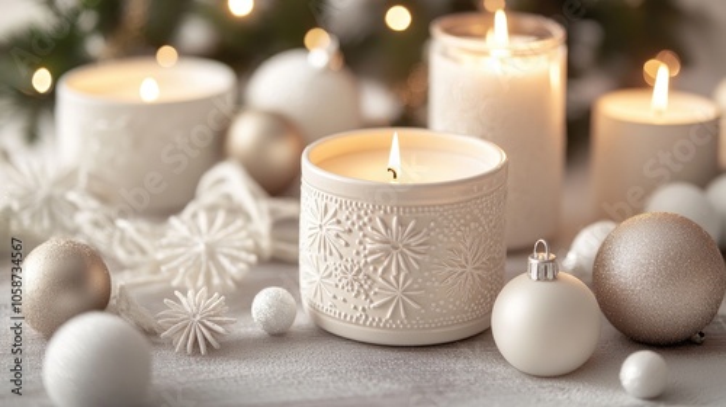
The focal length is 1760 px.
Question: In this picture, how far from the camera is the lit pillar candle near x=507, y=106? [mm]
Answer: Maybe 832 mm.

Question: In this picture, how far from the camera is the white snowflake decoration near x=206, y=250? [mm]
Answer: Maybe 796 mm.

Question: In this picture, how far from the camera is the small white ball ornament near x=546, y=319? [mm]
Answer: Maybe 694 mm.

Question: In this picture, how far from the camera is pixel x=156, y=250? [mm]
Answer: Maybe 815 mm.

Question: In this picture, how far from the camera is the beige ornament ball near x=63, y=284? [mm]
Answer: Maybe 722 mm.

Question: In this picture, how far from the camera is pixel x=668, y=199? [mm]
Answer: Maybe 820 mm.

